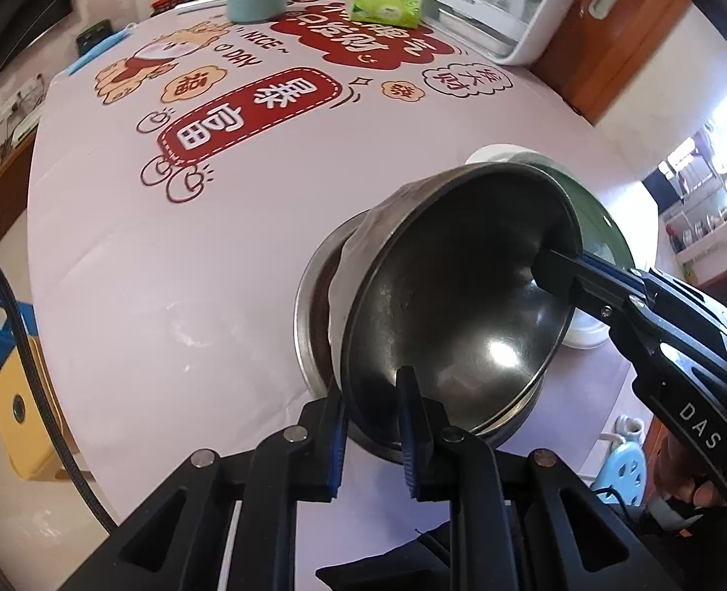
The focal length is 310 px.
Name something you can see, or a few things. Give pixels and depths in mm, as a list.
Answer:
- worktop (198, 262): 197 mm

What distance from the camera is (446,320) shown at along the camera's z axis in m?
0.138

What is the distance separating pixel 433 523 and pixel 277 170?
299 mm

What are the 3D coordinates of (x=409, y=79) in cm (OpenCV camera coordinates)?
(5.9, -28.3, 32.3)

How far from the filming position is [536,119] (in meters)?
0.357

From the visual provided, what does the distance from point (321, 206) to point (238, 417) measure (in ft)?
0.538

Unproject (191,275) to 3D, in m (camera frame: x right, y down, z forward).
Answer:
(-0.124, -0.014, 0.193)

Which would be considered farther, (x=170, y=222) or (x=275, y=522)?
(x=170, y=222)

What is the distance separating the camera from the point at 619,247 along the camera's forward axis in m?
0.238

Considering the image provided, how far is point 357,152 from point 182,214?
161 millimetres

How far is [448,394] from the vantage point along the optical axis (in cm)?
13.8

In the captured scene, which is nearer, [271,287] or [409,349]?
[409,349]

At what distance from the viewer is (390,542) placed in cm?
15.3

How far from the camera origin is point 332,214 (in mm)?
228

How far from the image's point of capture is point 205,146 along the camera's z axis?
9.22 inches

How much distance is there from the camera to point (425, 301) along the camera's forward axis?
5.24 inches

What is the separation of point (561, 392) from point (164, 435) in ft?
1.003
